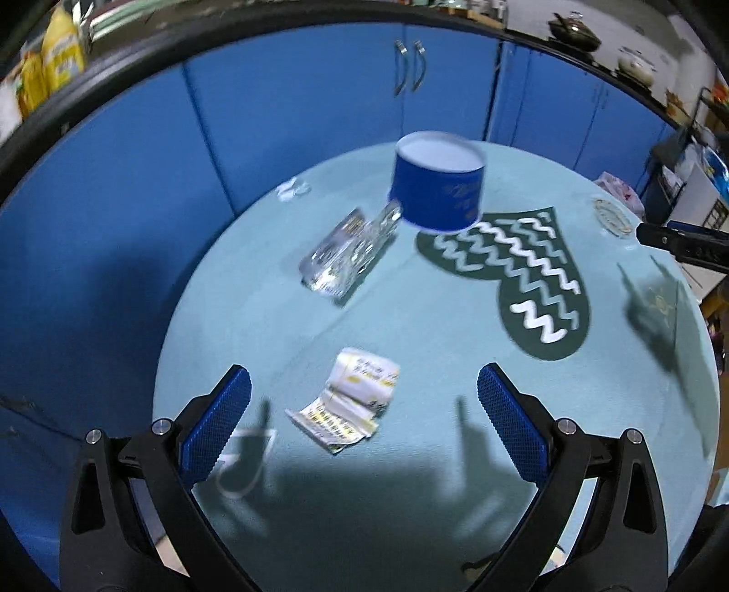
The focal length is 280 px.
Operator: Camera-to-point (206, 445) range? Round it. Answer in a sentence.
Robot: That's 7cm.
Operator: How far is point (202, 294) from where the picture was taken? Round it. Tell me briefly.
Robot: Roughly 18cm from the viewpoint.
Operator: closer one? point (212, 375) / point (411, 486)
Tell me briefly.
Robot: Closer: point (411, 486)
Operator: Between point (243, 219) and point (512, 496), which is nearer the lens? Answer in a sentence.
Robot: Point (512, 496) is nearer the lens.
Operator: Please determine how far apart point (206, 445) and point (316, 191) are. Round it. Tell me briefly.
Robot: 23cm or so.
